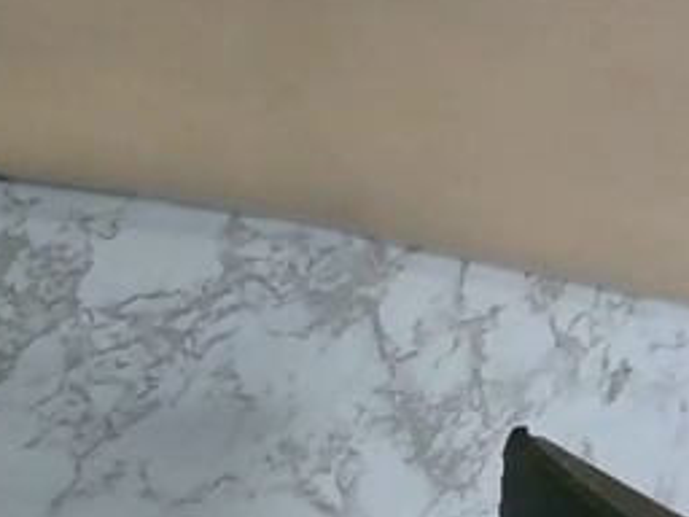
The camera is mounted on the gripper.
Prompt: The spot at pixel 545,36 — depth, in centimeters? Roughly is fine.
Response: Roughly 20 cm.

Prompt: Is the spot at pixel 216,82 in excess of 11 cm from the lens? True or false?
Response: true

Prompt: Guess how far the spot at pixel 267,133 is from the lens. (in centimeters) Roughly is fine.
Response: The depth is 16 cm.

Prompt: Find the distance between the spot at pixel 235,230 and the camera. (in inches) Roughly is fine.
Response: I'd say 7 in.

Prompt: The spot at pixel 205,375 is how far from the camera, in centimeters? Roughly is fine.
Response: Estimated at 18 cm.

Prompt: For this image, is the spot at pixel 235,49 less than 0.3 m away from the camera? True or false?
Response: true

